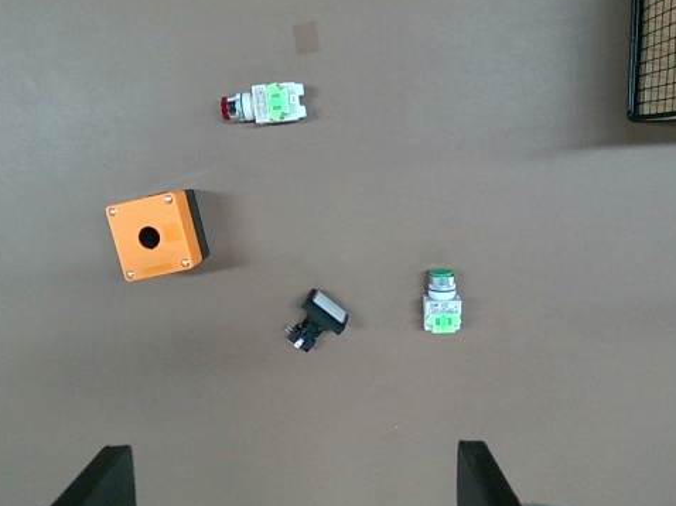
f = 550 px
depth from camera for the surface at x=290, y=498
About 64.5 centimetres from the camera.
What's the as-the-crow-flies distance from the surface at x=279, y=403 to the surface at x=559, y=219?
About 36.6 centimetres apart.
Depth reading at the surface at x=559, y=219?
The surface at x=559, y=219 sits about 57.2 centimetres away.
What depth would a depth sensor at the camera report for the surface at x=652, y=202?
About 56.5 centimetres.
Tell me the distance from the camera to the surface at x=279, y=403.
Depth: 62.4 centimetres.
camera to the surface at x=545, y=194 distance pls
56.8 centimetres.
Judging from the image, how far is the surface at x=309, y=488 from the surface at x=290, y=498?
Estimated: 2.6 centimetres.
